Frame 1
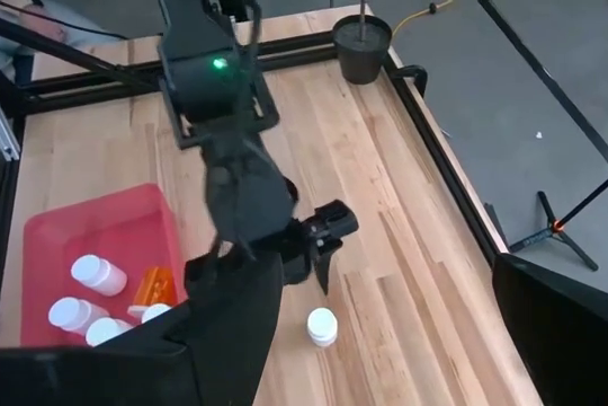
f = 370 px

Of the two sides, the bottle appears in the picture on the left.
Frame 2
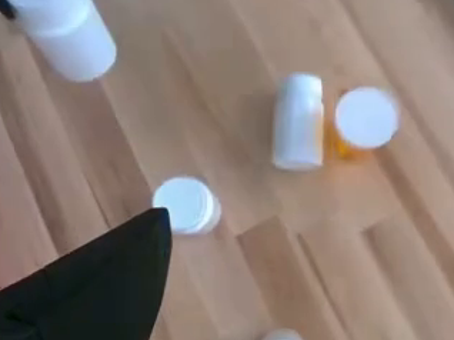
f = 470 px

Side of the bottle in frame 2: right.
